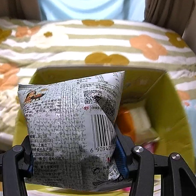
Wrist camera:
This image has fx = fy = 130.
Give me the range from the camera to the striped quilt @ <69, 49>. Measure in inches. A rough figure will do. 31 in
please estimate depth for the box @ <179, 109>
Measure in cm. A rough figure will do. 24 cm
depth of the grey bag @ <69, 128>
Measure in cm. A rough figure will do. 8 cm
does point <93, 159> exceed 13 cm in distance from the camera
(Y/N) N
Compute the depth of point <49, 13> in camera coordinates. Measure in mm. 1142 mm
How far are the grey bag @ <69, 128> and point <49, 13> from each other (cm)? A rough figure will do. 150 cm
